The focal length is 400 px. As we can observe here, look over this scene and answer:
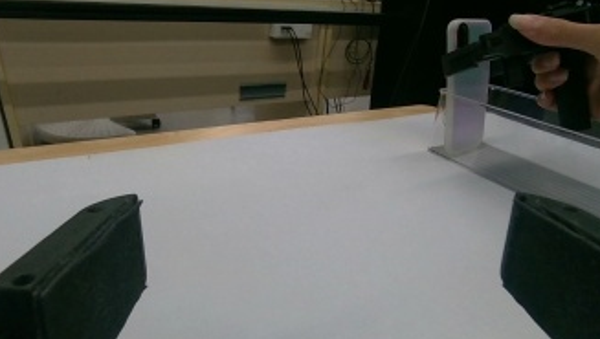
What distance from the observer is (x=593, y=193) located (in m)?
0.354

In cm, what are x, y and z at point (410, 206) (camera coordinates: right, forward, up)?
(9.6, 35.2, -3.2)

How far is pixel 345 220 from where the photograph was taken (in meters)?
0.320

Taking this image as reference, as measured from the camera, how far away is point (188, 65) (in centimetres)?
142.8

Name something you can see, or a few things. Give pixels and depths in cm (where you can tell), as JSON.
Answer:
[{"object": "phone case", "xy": [468, 85], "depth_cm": 45.6}, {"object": "clear rack", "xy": [551, 182]}]

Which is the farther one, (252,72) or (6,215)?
(252,72)

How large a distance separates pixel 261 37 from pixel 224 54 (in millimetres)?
158

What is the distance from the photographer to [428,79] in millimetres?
1532

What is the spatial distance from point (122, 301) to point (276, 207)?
9.74 inches

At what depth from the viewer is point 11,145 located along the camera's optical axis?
3.985ft

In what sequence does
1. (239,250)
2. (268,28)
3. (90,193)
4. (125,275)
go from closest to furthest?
(125,275) < (239,250) < (90,193) < (268,28)

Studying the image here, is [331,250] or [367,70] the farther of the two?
[367,70]

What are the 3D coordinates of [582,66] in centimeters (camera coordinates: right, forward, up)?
(25.4, 37.5, 9.2)

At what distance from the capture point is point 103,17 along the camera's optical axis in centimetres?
96.8

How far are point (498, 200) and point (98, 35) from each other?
4.182 ft

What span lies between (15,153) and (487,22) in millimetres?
545

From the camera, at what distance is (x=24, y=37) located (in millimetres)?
1140

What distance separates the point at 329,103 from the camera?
181.4cm
